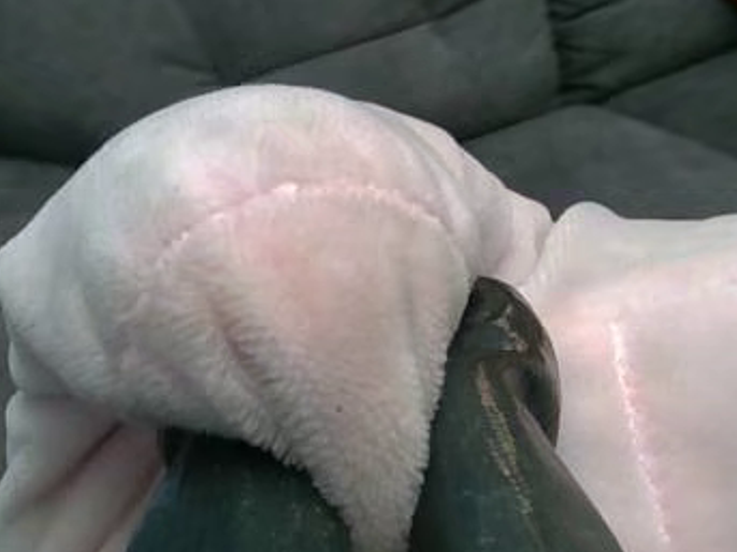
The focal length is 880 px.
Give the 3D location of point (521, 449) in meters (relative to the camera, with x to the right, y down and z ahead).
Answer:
(0.010, 0.012, 0.061)

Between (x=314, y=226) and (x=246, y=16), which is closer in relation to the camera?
(x=314, y=226)

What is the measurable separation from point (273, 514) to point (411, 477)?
10mm

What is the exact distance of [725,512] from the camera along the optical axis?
9.5 cm

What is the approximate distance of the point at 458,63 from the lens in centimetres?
88.8

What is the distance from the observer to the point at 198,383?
6.1 centimetres

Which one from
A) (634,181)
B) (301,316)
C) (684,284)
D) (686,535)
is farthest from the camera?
(634,181)

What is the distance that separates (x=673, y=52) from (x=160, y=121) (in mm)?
993

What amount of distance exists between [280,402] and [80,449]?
0.061m

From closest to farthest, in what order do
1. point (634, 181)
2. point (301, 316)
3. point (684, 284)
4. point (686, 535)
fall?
point (301, 316) → point (686, 535) → point (684, 284) → point (634, 181)

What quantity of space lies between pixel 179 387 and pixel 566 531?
28 mm

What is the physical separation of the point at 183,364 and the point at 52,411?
0.055 metres

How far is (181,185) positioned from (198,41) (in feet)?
2.520

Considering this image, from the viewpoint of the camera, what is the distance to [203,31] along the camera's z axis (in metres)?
0.790

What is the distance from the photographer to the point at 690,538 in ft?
0.306

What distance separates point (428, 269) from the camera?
0.070m

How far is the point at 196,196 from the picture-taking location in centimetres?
6.4

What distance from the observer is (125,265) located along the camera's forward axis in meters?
0.063

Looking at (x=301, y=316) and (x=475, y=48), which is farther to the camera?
(x=475, y=48)

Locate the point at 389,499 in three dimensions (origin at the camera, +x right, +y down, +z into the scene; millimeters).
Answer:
(1, 16, 61)

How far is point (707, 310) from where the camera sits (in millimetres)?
112

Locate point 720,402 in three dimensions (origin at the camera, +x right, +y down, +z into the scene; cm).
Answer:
(4.0, 1.4, 10.3)

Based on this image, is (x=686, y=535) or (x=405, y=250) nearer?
(x=405, y=250)
